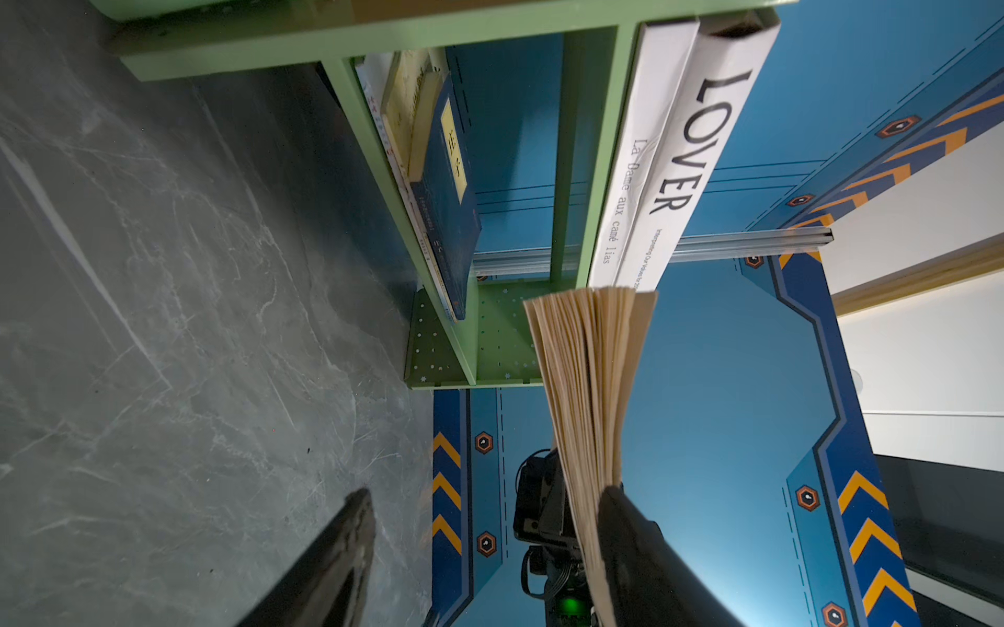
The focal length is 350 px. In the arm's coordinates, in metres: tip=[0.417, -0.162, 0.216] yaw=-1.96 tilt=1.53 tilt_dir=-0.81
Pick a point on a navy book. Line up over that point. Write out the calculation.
Navy book: at (458, 240)
Where the gripper would land: left of the picture
Error right in the picture ~ 0.136 m
Error up in the picture ~ 0.267 m
Picture right, in the arm's axes = (cos(yaw), sin(yaw)) = (cos(-1.96), sin(-1.96)) = (-0.379, -0.925)
Picture up, in the arm's axes = (-sin(yaw), cos(yaw)) = (0.925, -0.379)
Move = error right * picture right + error up * picture up = 0.136 * (-0.379, -0.925) + 0.267 * (0.925, -0.379) = (0.195, -0.227) m
New position = tip + move = (0.417, -0.162) + (0.195, -0.227) = (0.612, -0.389) m
Distance to move = sqrt(0.195**2 + (-0.227)**2) = 0.299 m
Lined up before moving (within 0.02 m)? 0.299 >= 0.02, so no
